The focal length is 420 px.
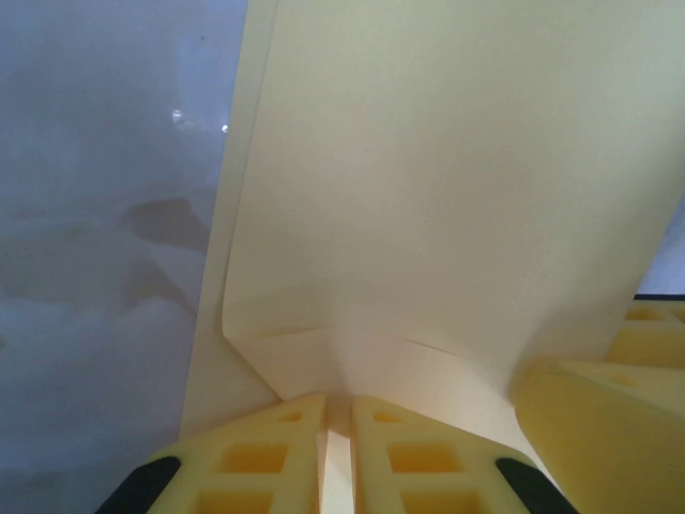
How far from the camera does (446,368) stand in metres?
0.101

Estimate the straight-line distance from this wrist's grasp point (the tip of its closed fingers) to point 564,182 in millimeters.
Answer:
76

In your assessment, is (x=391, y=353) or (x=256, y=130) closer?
(x=256, y=130)

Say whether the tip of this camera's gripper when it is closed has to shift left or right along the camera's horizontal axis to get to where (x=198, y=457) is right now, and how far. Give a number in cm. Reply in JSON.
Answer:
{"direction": "left", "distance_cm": 2.2}

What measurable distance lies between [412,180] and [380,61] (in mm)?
21

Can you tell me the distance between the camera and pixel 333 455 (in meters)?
0.096

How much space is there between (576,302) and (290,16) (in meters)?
0.093

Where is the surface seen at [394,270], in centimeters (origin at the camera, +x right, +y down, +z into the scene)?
(1.2, 0.2, 8.3)

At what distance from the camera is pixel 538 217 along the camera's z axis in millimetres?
99

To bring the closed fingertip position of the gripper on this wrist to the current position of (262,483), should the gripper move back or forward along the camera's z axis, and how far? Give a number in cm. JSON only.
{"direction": "back", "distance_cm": 3.6}

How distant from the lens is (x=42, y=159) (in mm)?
52

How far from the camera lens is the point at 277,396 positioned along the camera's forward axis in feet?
0.273

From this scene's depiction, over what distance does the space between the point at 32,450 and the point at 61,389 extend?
0.011 m

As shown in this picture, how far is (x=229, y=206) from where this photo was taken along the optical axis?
6.6 cm

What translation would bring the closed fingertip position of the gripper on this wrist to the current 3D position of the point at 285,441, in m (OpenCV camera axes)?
(-0.009, -0.004, -0.024)

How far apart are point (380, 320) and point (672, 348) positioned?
5.7cm

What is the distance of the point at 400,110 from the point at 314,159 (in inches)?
0.69

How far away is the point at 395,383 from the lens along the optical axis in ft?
0.309

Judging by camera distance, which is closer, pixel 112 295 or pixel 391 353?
pixel 112 295

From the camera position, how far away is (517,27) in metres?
0.078

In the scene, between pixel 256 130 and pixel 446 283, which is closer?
pixel 256 130

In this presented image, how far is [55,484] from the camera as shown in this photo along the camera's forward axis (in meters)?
0.067

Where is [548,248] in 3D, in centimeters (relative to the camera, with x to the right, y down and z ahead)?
(5.2, -0.3, 10.3)

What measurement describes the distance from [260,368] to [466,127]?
0.060 m

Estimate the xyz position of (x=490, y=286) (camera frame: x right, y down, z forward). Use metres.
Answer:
(0.036, 0.006, 0.098)
